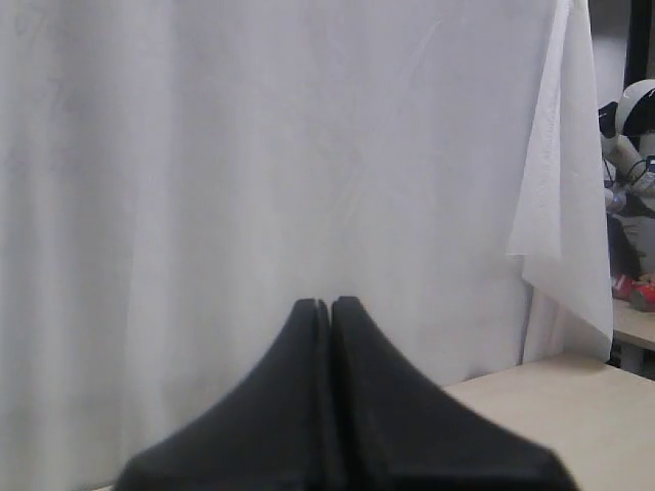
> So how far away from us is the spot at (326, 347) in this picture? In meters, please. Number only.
0.10
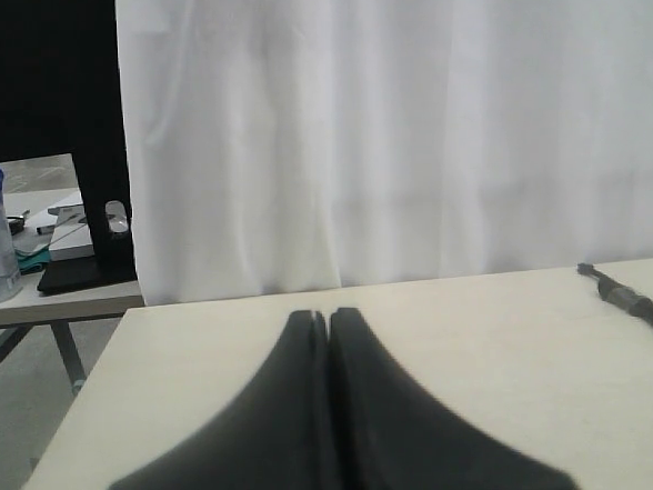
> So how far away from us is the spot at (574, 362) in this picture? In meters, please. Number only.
0.53
